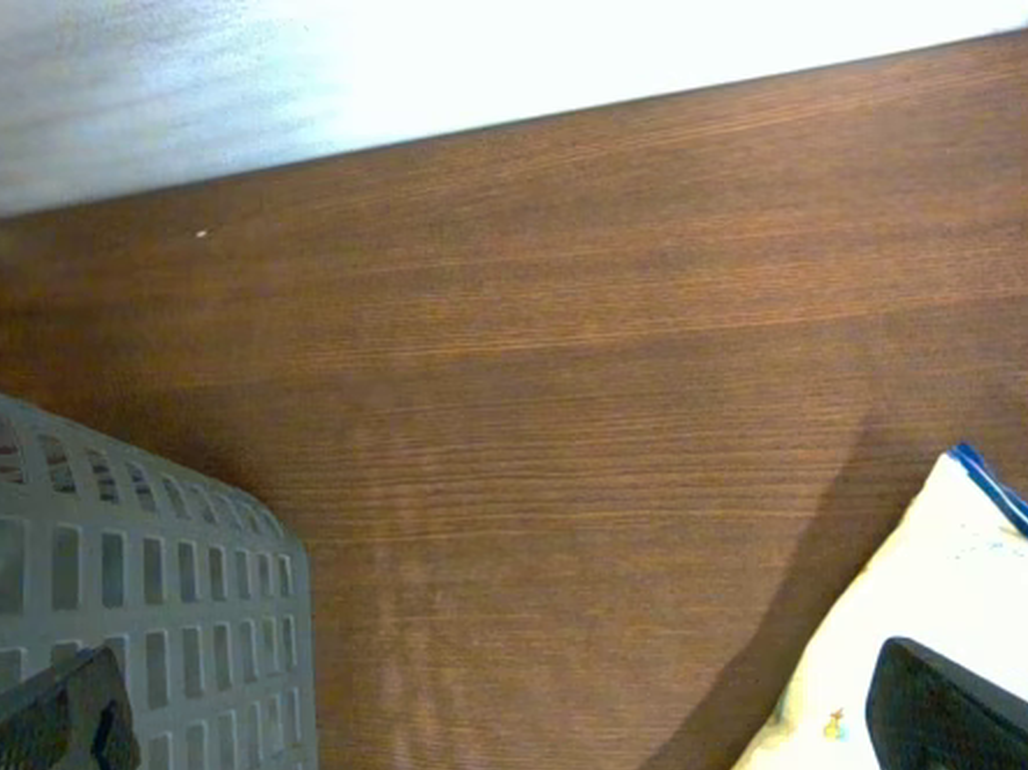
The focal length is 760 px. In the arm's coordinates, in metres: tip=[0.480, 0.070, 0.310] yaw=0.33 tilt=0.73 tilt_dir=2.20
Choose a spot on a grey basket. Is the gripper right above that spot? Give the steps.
Grey basket: at (112, 553)
Where the gripper would land: (656, 620)
Error right in the image ~ -0.188 m
Error up in the image ~ 0.025 m
Image right, in the arm's axes = (cos(yaw), sin(yaw)) = (cos(0.33), sin(0.33)) = (0.946, 0.324)
Image up, in the arm's axes = (-sin(yaw), cos(yaw)) = (-0.324, 0.946)
Move = error right * image right + error up * image up = -0.188 * (0.946, 0.324) + 0.025 * (-0.324, 0.946) = (-0.186, -0.037) m
Target = tip + move = (0.480, 0.070) + (-0.186, -0.037) = (0.294, 0.033) m
Distance to move = sqrt((-0.186)**2 + (-0.037)**2) = 0.190 m
Lined up (within 0.02 m)? 0.190 >= 0.02, so no
